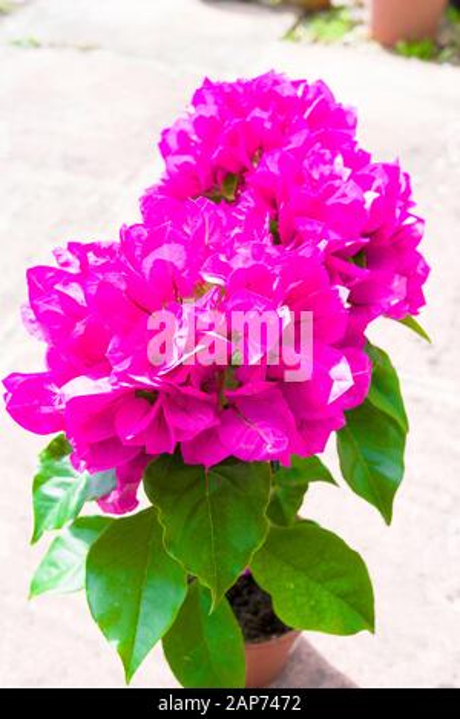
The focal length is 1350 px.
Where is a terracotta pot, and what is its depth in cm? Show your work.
Location: (267, 659)
Edge pixels: (246, 686), (293, 632)
Size in the image = sqrt((293 - 246)^2 + (686 - 632)^2) = 72 px
Actual size ≈ 5.0 cm
Depth = focal length * actual size / size in the image = 1350 * 5.0 / 72 = 93.8 cm
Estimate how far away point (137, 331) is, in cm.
64.5
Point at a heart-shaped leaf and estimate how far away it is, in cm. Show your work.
Location: (134, 586)
Edge pixels: (129, 679), (132, 515)
Size in the image = sqrt((132 - 129)^2 + (679 - 515)^2) = 164 px
Actual size ≈ 9.1 cm
Depth = focal length * actual size / size in the image = 1350 * 9.1 / 164 = 74.9 cm
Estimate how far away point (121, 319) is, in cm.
65.1
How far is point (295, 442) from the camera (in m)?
0.664
